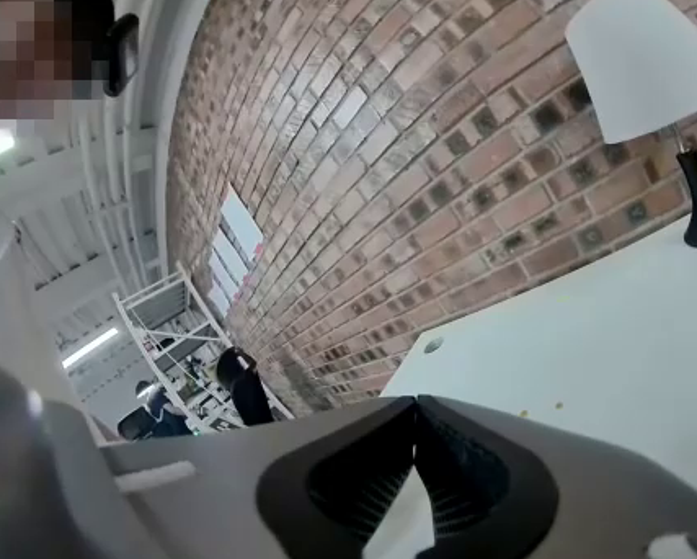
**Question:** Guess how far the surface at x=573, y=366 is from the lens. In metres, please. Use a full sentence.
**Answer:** The surface at x=573, y=366 lies at roughly 0.21 metres from the camera.

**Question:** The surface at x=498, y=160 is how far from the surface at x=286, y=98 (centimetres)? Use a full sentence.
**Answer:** The real-world distance between the surface at x=286, y=98 and the surface at x=498, y=160 is approximately 63 centimetres.

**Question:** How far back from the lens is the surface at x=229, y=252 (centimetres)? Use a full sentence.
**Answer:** In camera coordinates, the surface at x=229, y=252 has a depth of 131 centimetres.

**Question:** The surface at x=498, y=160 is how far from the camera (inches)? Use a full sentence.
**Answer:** Along the camera's viewing axis, the surface at x=498, y=160 is 15 inches out.

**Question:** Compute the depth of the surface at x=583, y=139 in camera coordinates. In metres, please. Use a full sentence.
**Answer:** The z-distance from the camera to the surface at x=583, y=139 is 0.26 metres.

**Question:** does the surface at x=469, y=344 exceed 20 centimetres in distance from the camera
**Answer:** yep

